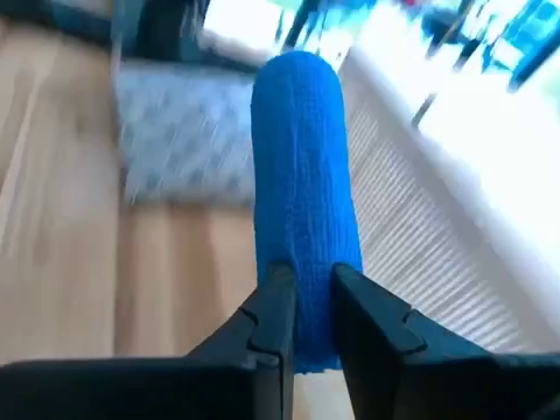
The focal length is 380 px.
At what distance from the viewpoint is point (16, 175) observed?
1.033 feet

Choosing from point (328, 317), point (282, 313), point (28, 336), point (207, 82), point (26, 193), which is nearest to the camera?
point (282, 313)

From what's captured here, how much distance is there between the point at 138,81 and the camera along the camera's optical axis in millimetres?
405

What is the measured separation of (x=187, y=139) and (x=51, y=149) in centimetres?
12.4

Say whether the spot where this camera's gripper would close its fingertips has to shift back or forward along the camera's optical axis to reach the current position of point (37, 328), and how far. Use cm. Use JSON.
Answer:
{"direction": "forward", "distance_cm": 13.7}

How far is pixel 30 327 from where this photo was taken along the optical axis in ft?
0.804

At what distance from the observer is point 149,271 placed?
31.0cm

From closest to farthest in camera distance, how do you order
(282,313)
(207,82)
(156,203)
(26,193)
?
1. (282,313)
2. (26,193)
3. (156,203)
4. (207,82)

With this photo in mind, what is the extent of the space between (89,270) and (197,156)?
142 mm

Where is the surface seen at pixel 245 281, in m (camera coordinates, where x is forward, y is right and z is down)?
(0.344, -0.031, 0.066)

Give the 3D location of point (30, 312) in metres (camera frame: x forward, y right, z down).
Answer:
(0.251, -0.168, 0.069)

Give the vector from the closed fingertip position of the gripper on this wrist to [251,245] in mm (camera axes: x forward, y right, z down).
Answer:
(267, -39, 16)

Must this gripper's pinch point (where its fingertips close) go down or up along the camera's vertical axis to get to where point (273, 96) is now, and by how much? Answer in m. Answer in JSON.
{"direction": "up", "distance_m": 0.056}

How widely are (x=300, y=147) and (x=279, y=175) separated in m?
0.011

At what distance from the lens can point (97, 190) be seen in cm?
34.1

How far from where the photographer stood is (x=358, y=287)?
8.6 centimetres

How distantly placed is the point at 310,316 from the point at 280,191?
0.036 meters

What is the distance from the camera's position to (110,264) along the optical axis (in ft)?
0.982

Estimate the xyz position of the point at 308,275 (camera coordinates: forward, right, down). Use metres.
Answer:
(0.100, 0.008, 0.018)

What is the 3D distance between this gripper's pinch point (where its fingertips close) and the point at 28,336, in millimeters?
227

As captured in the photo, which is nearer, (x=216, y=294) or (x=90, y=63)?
(x=216, y=294)

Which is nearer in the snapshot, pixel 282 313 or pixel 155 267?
pixel 282 313

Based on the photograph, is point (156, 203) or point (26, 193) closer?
point (26, 193)

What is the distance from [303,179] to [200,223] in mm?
271

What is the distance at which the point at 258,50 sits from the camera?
26.40 inches

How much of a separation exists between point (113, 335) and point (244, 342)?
0.791ft

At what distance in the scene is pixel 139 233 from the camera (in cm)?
33.0
